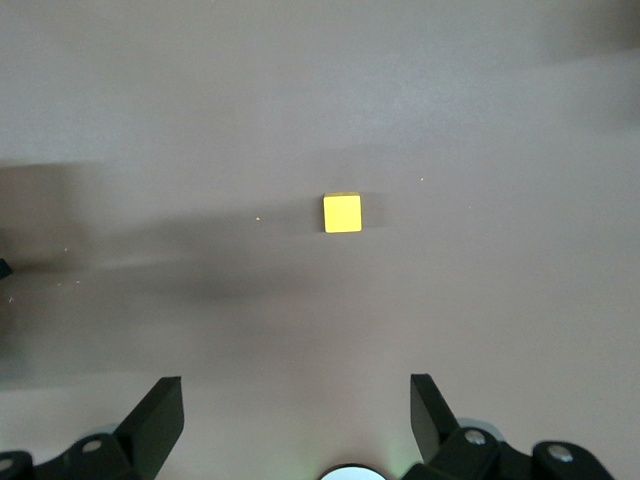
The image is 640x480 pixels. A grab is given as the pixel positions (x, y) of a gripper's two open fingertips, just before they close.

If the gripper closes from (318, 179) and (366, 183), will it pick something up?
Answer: No

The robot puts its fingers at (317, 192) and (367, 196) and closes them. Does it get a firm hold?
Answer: Yes

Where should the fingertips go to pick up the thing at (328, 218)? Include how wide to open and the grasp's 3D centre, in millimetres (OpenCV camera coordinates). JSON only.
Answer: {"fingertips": [[318, 210], [366, 210]], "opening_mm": 69, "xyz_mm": [29, -44, 555]}

